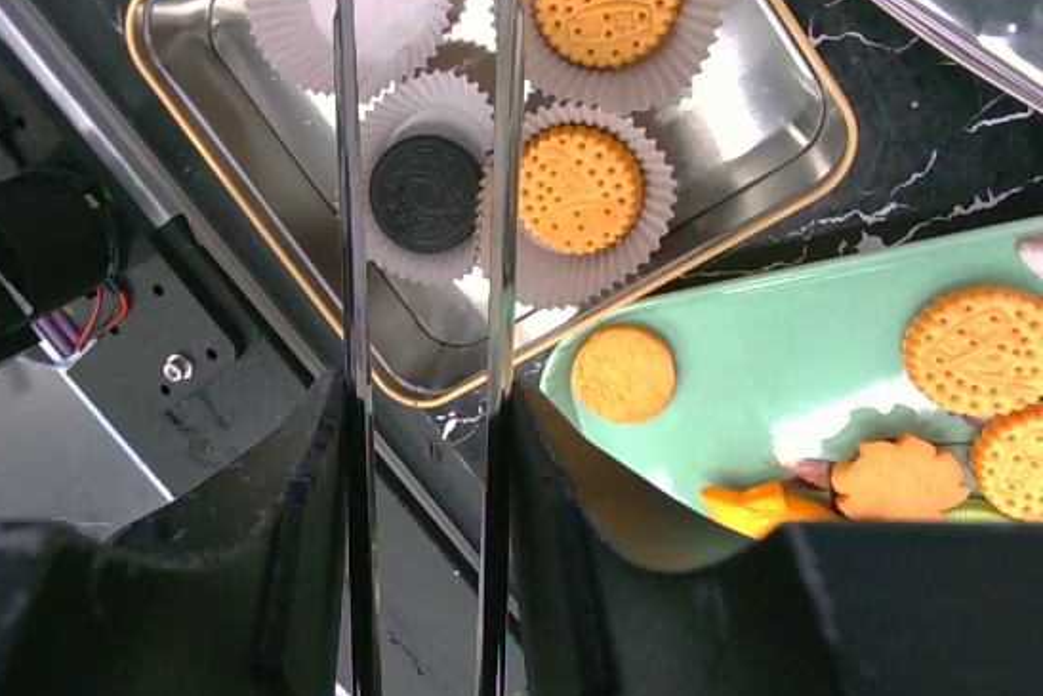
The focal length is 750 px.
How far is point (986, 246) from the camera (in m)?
0.253
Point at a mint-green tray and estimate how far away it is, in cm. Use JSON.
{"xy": [786, 355], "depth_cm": 28.7}
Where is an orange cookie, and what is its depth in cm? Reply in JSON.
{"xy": [973, 346], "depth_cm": 25.6}
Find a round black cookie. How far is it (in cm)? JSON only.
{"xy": [426, 178], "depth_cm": 28.8}
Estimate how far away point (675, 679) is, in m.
0.044
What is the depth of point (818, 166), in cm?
24.3
